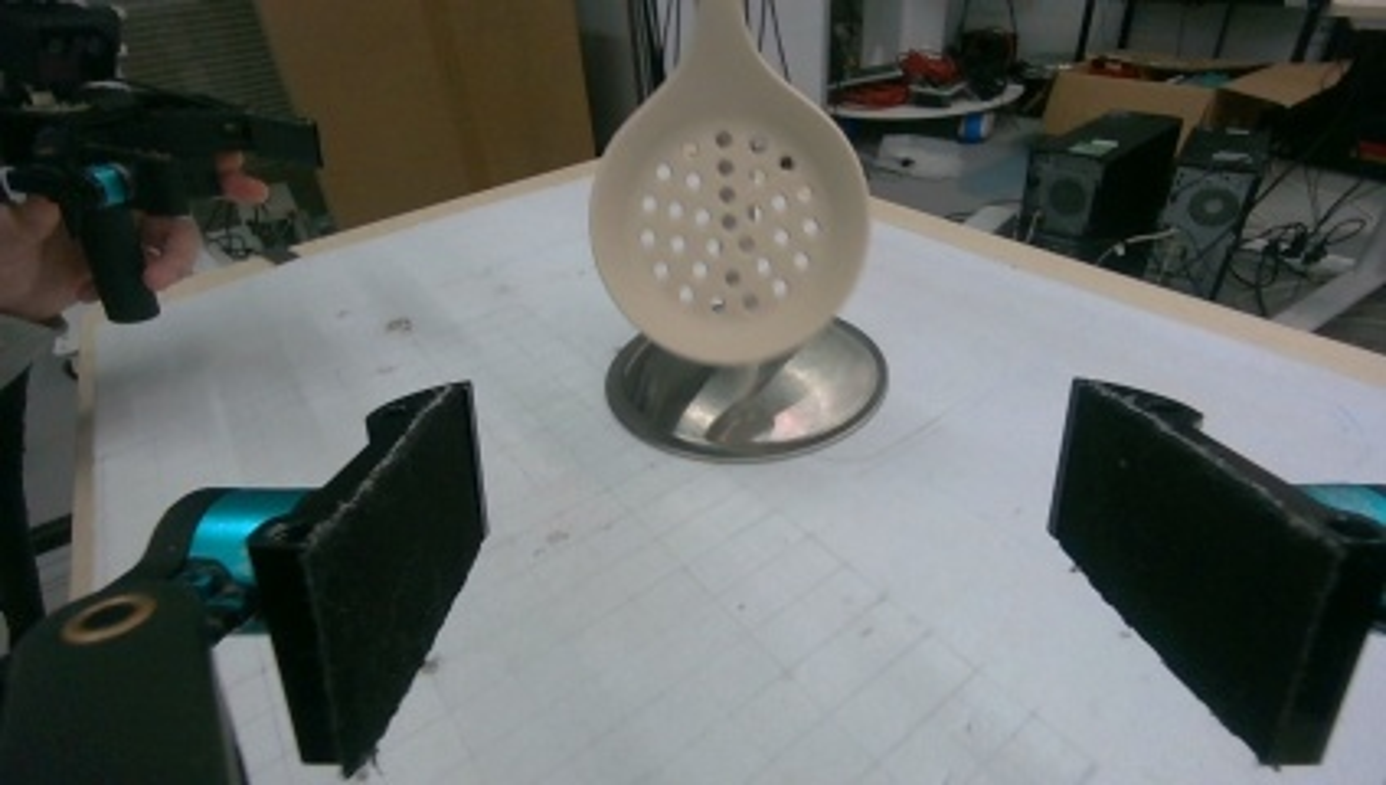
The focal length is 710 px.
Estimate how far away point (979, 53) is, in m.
2.955
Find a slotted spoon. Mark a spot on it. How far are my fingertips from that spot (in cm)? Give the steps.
Where the fingertips would meet: at (748, 433), depth ≈ 11.2 cm
Slotted spoon: at (730, 217), depth ≈ 31.6 cm
Ahead = object depth - fingertip depth = 31.6 - 11.2 = 20.4 cm
Right of the fingertips ≈ 0.8 cm
Down from the fingertips ≈ -8.4 cm
Straight-line distance = √(ahead² + right² + down²) = √(20.4² + 0.8² + (-8.4)²) = 22.1 cm
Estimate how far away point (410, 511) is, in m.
0.077
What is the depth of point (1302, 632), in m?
0.061
